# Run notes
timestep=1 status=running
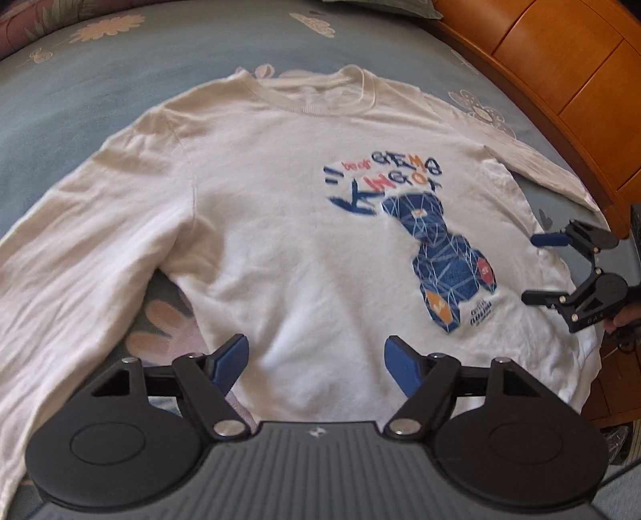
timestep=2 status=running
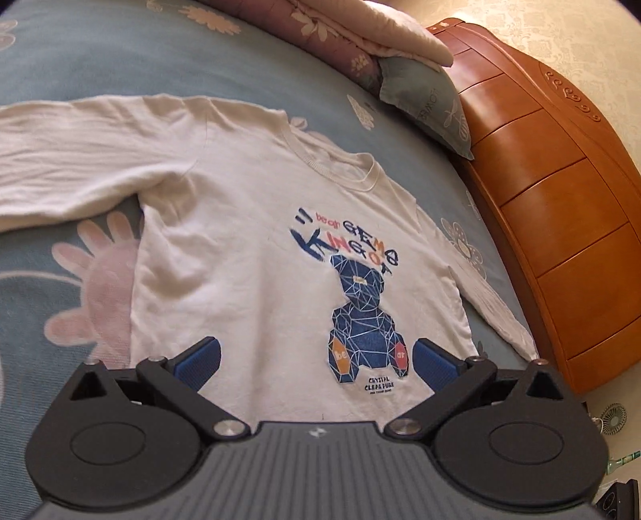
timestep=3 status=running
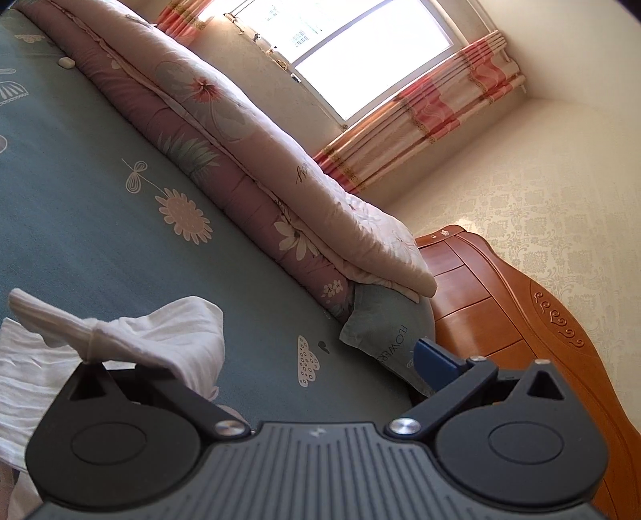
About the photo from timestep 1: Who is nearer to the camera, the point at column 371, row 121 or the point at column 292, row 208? The point at column 292, row 208
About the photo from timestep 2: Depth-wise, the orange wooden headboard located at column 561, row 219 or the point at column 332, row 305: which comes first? The point at column 332, row 305
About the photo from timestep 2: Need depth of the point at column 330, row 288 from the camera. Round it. 26 cm
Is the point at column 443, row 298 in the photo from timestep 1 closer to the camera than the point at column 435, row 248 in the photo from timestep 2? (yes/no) Yes
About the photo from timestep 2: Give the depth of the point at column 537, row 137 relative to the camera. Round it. 74 cm
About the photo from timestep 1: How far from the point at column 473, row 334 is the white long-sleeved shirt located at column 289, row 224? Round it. 17 cm
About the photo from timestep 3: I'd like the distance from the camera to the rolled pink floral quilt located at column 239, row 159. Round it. 68 cm
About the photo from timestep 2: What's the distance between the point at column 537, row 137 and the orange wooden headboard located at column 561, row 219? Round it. 32 cm
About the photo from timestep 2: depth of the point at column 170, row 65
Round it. 28 cm
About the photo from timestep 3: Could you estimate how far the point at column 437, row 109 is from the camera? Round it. 197 cm
